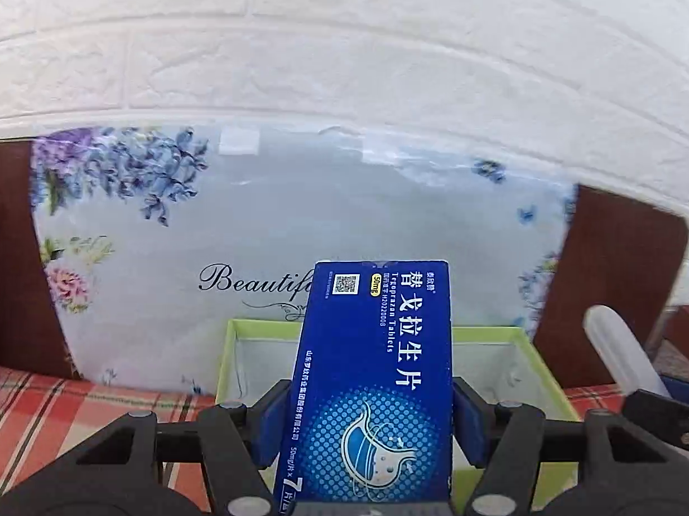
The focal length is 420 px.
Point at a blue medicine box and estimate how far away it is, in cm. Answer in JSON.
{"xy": [376, 381], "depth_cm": 13.0}
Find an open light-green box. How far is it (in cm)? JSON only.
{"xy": [532, 358], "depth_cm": 37.2}
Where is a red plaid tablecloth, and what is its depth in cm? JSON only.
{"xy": [41, 422], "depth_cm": 29.8}
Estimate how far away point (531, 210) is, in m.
0.35
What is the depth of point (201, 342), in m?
0.36
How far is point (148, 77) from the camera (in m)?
0.27
